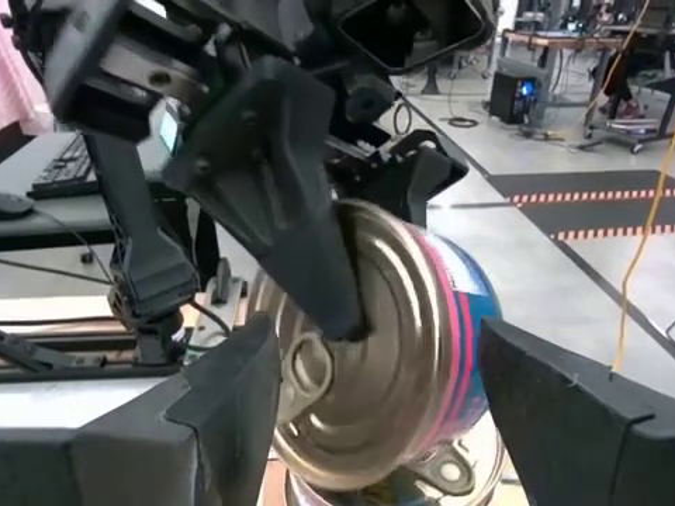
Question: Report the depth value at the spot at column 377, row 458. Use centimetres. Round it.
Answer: 13 cm

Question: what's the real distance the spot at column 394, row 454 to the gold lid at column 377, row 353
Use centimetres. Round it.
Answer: 3 cm

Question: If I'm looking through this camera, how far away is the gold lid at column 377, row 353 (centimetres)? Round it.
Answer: 13 cm

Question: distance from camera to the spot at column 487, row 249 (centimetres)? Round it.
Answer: 257 cm

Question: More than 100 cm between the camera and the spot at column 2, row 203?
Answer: no

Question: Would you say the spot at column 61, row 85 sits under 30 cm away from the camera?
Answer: yes

